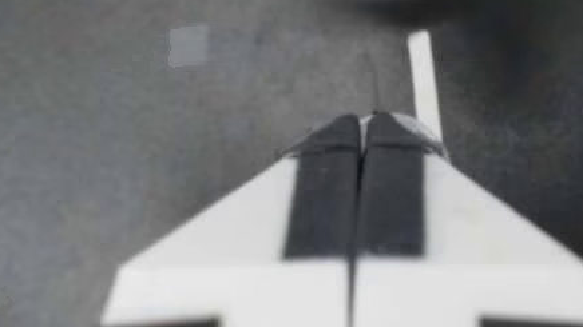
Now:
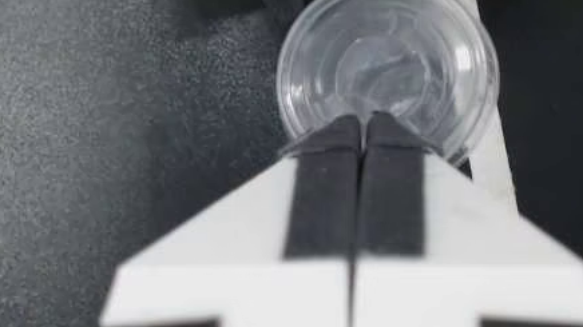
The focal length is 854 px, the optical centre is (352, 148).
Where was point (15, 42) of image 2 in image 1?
[161, 139]
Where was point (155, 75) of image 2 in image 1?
[246, 167]
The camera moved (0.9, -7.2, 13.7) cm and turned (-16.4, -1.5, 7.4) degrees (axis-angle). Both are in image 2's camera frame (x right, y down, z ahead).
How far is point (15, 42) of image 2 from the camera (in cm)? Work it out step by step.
Match in image 1: (161, 139)
Lens distortion: small
Without the rotation = (161, 139) rotated by (16.4, 1.5, -7.4) degrees = (161, -87)
Shift in x = 161 - 15 = 146 px
Pixels from centre = 161 - 352 = -191 px
Depth = (focal length × move right - pixels from centre × move ahead) / shift = (854 × 0.9 - (-191) × 13.7) / 146 = (768.6 - (-2616.7)) / 146 = 3385.3 / 146 = 23.2 cm
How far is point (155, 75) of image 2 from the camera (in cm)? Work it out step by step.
Match in image 1: (246, 167)
Lens distortion: small
Without the rotation = (246, 167) rotated by (16.4, 1.5, -7.4) degrees = (253, -69)
Shift in y = -69 - 75 = -144 px
Pixels from centre = -69 - 148 = -217 px
Depth = (focal length × move down - pixels from centre × move ahead) / shift = (854 × (-7.2) - (-217) × 13.7) / (-144) = (-6148.8 - (-2972.9)) / (-144) = -3175.9 / (-144) = 22.1 cm
